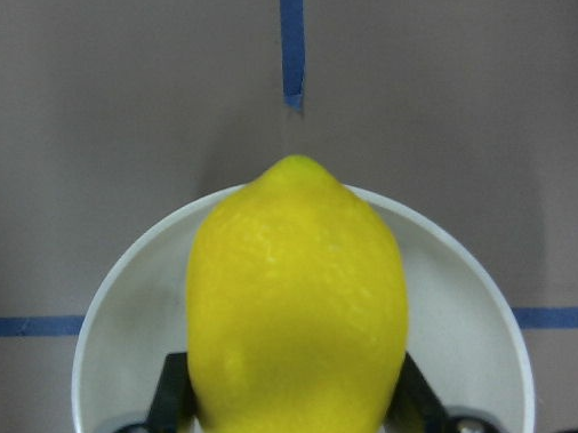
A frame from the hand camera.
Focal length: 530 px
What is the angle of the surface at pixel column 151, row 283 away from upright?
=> roughly 26°
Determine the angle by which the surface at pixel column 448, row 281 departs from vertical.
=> roughly 36°
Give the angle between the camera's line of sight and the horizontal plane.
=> roughly 78°
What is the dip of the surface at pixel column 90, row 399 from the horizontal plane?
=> roughly 70°
